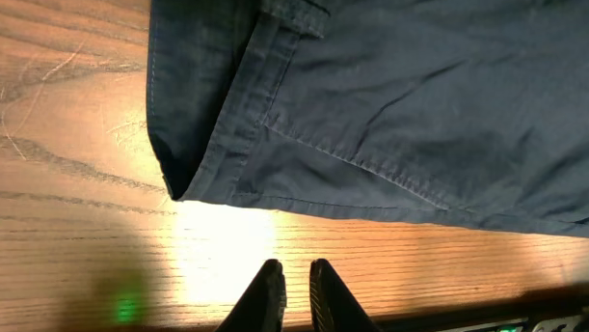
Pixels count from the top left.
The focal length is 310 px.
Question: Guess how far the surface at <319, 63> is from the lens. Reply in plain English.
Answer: Close to 0.170 metres.

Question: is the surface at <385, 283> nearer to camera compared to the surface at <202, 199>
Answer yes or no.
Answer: No.

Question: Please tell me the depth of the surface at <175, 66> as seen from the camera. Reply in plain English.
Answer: It's 0.158 metres away.

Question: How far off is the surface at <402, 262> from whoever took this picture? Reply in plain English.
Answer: I'd say 0.271 metres.

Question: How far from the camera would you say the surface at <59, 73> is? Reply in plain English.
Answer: Its depth is about 0.149 metres.

